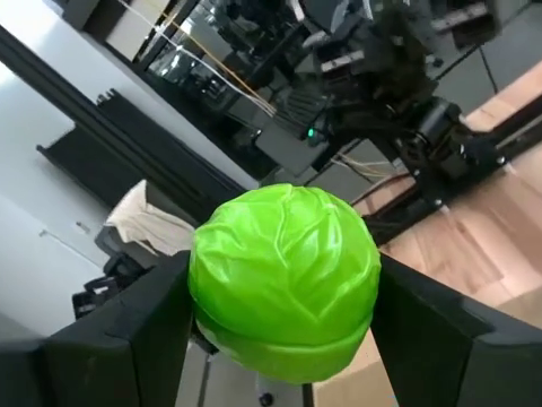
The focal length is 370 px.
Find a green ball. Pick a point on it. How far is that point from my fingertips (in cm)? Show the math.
Where the fingertips would meet: pixel (281, 265), depth ≈ 10.9 cm
Green ball: pixel (287, 258), depth ≈ 7.9 cm
Forward = object depth − fingertip depth = 7.9 − 10.9 = -3.0 cm
Right of the fingertips ≈ -0.2 cm
Down from the fingertips ≈ -0.7 cm
Distance = √(forward² + right² + down²) = √((-3.0)² + (-0.2)² + (-0.7)²) = 3.1 cm
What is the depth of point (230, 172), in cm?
364.3
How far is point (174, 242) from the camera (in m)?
1.87
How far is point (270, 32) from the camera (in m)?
3.36
